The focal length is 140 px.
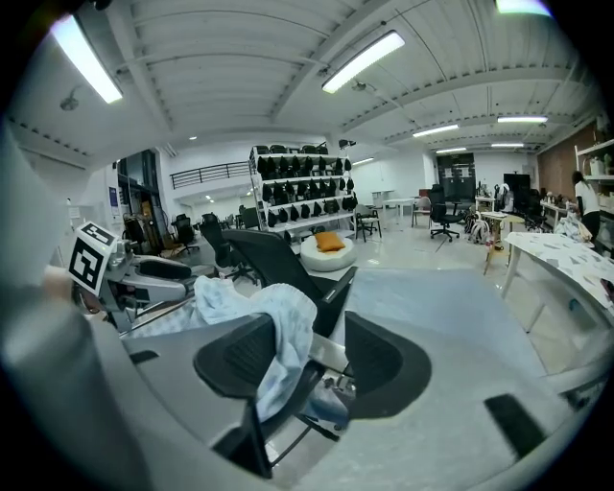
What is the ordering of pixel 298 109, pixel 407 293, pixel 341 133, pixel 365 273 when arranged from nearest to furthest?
pixel 407 293, pixel 365 273, pixel 298 109, pixel 341 133

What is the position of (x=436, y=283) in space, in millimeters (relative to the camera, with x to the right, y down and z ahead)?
(545, 185, 483)

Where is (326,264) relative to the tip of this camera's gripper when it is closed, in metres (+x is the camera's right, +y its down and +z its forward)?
(0.266, 0.300, 1.970)

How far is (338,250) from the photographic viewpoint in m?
2.250

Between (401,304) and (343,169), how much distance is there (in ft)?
10.137

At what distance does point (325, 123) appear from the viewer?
2.992 m

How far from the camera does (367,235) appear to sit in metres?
3.467

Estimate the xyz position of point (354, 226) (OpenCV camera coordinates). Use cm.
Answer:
(107.1, -31.1, 330.0)

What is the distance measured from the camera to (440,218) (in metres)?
2.379

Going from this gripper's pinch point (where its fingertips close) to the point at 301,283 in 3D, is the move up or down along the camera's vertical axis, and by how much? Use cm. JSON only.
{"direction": "down", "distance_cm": 11.0}

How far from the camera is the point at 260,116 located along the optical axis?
7.461 ft

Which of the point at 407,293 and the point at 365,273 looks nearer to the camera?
the point at 407,293

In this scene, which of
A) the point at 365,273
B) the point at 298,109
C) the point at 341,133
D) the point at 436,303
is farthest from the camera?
the point at 341,133

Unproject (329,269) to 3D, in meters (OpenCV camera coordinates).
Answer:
(0.306, 0.444, 2.102)

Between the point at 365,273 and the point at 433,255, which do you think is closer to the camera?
the point at 365,273

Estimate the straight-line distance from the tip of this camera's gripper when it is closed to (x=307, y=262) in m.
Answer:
2.138

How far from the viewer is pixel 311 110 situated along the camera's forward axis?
7.878 feet

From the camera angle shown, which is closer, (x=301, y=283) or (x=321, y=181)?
(x=301, y=283)

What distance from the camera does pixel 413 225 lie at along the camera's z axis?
357.5 cm

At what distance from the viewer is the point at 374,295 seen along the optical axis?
20.41 inches

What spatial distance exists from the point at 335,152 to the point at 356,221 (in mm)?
1834

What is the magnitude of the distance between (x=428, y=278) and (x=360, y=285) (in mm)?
321

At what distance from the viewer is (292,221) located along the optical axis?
2509 mm

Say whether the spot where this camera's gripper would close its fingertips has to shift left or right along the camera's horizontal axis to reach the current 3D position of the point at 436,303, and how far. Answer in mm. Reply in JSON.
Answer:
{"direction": "right", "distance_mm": 462}

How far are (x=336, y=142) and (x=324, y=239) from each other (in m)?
2.648

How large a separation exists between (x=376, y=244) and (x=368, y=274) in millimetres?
2508

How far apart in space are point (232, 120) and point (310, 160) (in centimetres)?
169.7
